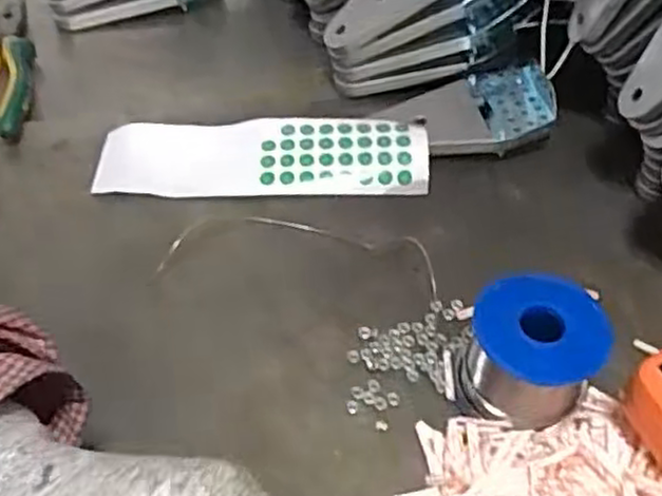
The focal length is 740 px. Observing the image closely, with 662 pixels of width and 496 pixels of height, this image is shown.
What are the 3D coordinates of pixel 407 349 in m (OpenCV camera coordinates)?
(0.043, 0.058, 0.418)

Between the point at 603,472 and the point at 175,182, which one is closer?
the point at 603,472

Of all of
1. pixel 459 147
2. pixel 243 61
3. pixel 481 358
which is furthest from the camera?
pixel 243 61

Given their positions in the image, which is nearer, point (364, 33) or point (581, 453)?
point (581, 453)

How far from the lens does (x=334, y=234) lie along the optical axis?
0.469 metres

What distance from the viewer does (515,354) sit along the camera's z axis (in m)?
0.352

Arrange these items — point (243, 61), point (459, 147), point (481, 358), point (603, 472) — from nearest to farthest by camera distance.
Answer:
point (603, 472), point (481, 358), point (459, 147), point (243, 61)

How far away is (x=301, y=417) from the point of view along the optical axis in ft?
1.276

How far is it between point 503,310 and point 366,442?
9.8cm

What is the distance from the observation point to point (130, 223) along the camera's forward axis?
46.8 cm

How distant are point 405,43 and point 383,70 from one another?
26 millimetres

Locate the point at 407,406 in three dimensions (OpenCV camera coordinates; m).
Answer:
(0.041, 0.086, 0.397)

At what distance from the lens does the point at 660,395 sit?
336 millimetres

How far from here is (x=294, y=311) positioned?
1.415ft

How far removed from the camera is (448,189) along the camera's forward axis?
0.507 meters

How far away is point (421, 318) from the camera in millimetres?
432

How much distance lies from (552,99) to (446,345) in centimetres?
21.0

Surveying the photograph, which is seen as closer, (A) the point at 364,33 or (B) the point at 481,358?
(B) the point at 481,358

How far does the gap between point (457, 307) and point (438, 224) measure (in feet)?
0.226

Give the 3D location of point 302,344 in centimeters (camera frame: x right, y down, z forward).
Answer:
(-1.6, 5.5, 41.8)

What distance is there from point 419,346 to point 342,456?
0.081 metres

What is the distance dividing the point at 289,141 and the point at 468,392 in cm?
20.7

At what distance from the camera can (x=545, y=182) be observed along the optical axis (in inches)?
20.37
